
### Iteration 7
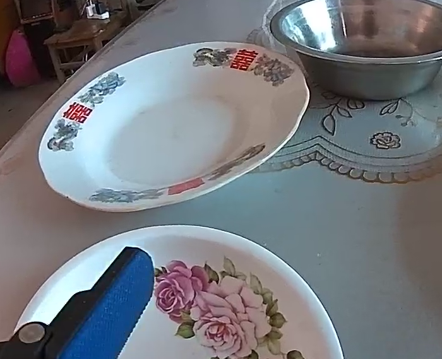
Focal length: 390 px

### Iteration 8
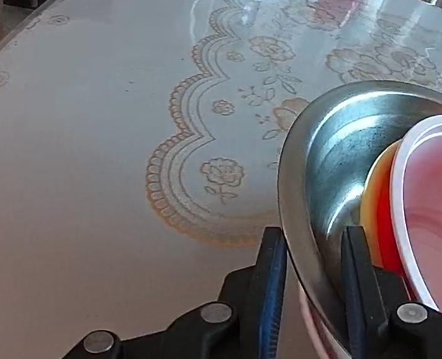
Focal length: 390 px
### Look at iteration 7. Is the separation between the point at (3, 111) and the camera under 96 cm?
No

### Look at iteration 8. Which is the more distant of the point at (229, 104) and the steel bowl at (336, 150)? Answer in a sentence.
The point at (229, 104) is more distant.

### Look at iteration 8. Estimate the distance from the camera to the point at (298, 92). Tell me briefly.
37.3 cm or so.

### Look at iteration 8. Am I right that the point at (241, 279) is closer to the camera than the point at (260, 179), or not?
Yes

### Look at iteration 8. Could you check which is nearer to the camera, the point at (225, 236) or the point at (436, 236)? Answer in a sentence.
That's the point at (436, 236).

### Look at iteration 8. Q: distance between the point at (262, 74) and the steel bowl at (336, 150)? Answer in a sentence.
I'd say 25.1 cm.

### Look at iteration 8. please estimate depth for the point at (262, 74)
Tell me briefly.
Maybe 38.4 cm.

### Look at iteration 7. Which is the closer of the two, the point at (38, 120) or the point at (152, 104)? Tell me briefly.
The point at (152, 104), I think.

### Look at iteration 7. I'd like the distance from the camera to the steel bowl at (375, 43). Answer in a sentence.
It's roughly 32.6 cm from the lens.

